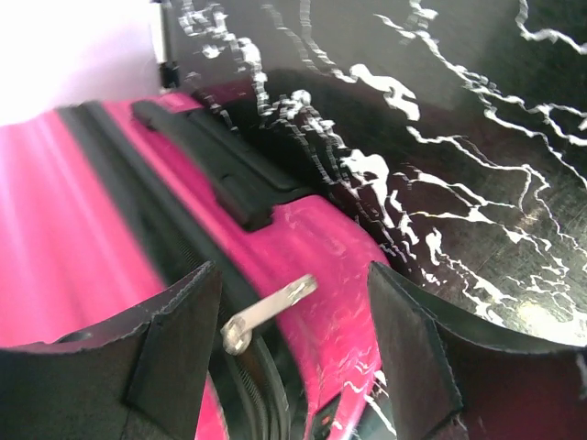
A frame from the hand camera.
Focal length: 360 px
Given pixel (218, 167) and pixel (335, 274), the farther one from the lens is pixel (218, 167).
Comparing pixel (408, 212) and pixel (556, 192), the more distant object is pixel (408, 212).
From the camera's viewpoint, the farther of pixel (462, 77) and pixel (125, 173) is pixel (125, 173).
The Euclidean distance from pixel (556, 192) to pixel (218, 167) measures 7.7 inches.
